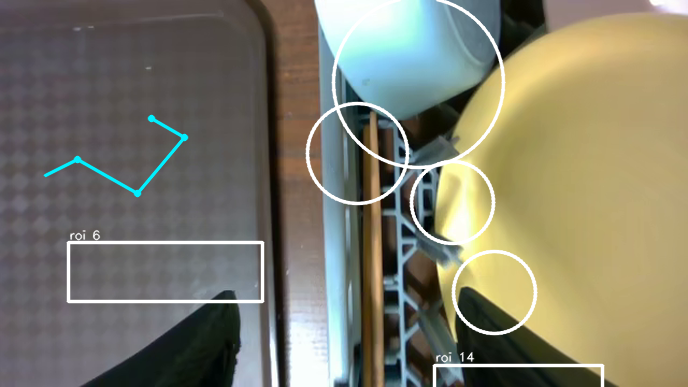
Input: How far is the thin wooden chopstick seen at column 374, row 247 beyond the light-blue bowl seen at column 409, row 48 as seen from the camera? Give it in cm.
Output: about 8.0 cm
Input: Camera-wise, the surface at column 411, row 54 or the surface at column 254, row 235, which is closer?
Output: the surface at column 411, row 54
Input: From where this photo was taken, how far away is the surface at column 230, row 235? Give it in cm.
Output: about 26.0 cm
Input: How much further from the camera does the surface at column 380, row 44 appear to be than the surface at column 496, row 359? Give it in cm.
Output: about 7.5 cm
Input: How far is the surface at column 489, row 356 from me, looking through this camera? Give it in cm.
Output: about 7.4 cm
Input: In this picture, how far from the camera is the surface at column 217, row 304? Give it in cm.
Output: about 8.3 cm
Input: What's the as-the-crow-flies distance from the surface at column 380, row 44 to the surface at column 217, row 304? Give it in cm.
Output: about 11.9 cm
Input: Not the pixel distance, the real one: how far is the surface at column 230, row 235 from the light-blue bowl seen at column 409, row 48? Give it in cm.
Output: about 18.4 cm
